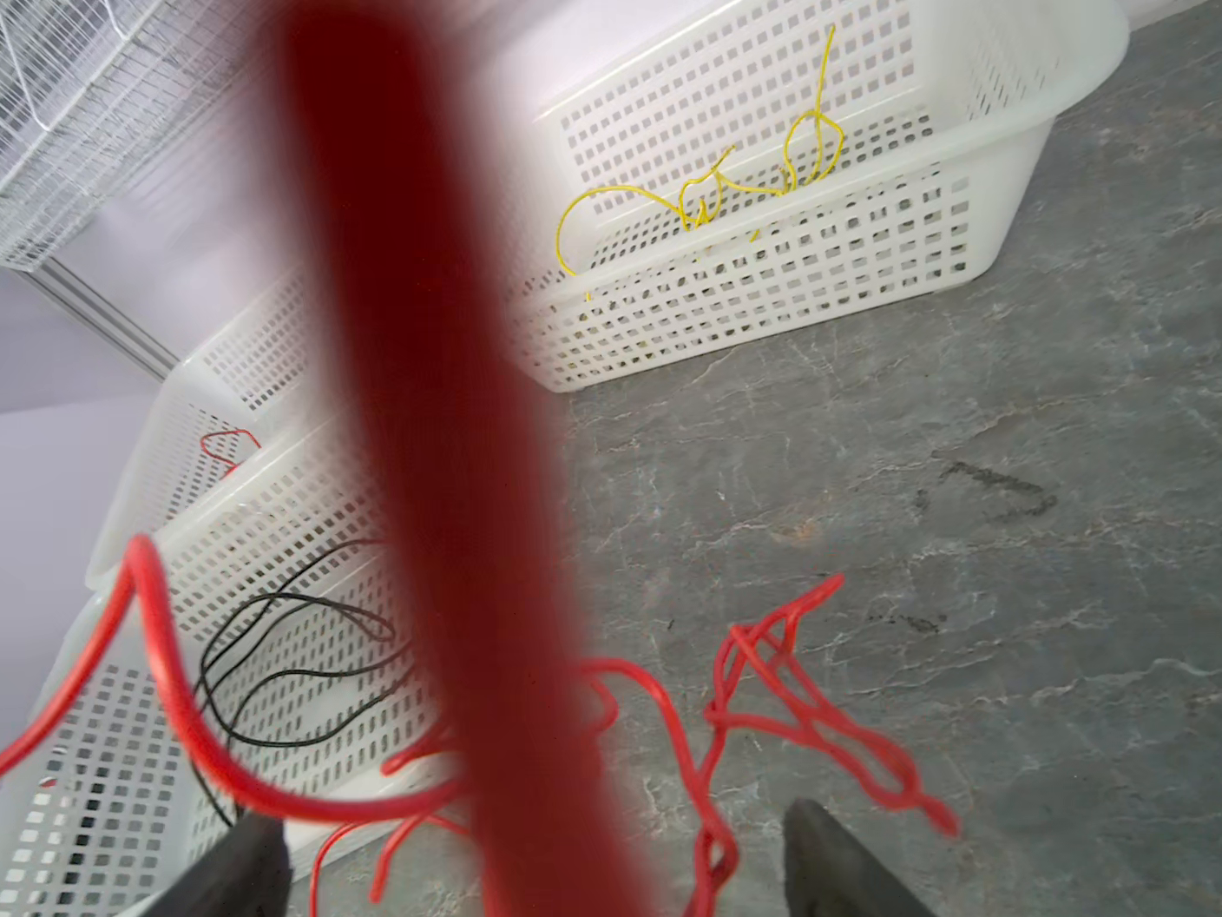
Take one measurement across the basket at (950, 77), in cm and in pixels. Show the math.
Real size ~ 37.1 cm
Opposite edges: (532, 227), (1111, 71)
Size in the image = sqrt((1111 - 532)**2 + (227 - 71)**2) = 600 px
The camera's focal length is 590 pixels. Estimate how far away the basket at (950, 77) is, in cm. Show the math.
Depth = focal length * real size / size in the image = 590 * 37.1 / 600 = 36.5 cm
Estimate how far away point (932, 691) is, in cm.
23.0
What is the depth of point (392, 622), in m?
0.406
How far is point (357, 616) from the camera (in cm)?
43.3
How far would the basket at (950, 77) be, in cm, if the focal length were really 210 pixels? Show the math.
Depth = focal length * real size / size in the image = 210 * 37.1 / 600 = 13.0 cm
